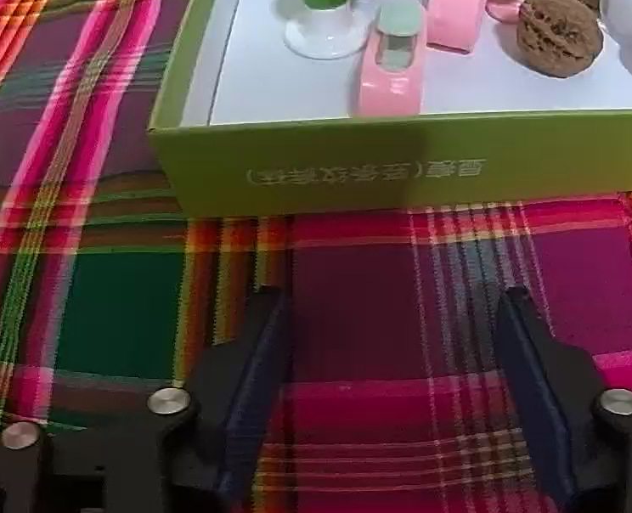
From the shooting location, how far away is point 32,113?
0.18 metres

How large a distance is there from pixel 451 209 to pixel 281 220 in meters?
0.05

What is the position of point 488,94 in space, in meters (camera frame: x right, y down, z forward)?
(0.056, -0.053, 0.160)

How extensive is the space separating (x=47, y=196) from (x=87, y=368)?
0.209ft

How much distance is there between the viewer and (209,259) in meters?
0.14

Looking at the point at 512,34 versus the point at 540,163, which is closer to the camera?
the point at 540,163

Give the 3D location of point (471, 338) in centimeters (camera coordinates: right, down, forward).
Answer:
(3.7, 2.1, 12.2)

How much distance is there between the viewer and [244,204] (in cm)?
13.8

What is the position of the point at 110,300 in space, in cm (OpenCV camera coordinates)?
(-5.7, 1.4, 13.9)

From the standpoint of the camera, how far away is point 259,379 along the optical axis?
0.10 metres

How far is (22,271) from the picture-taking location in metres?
0.15

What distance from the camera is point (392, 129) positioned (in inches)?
4.42

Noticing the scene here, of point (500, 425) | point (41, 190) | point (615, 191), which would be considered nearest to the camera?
point (500, 425)

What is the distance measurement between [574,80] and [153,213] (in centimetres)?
14.8

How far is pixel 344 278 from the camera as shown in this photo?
0.13 metres

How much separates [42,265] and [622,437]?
0.505ft

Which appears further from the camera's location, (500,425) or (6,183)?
(6,183)

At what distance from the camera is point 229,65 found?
6.94 inches

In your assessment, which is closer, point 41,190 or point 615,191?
point 615,191

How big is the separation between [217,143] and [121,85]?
0.09 meters

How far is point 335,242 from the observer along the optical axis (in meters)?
0.14

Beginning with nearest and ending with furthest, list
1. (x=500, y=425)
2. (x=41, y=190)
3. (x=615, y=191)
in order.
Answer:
(x=500, y=425) → (x=615, y=191) → (x=41, y=190)

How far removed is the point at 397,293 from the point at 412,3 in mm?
95
